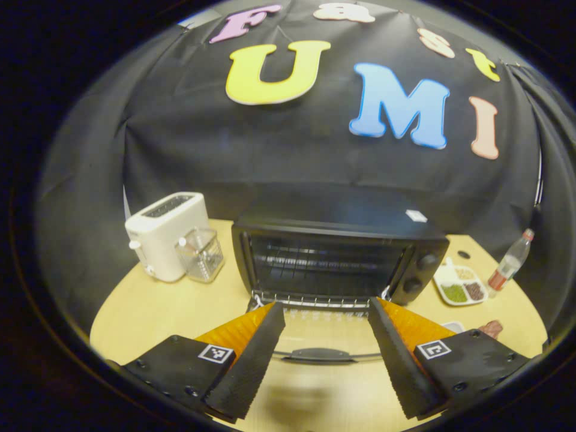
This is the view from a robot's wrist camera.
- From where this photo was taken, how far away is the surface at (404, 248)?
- Looks like 25.1 centimeters.
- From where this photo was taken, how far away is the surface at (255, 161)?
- Looks like 56.4 centimeters.
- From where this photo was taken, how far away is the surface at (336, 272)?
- Looks like 38.3 centimeters.
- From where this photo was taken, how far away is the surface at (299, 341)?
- Looks like 26.1 centimeters.
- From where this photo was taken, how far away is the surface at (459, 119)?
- Looks like 36.9 centimeters.
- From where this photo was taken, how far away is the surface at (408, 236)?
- Looks like 23.1 centimeters.
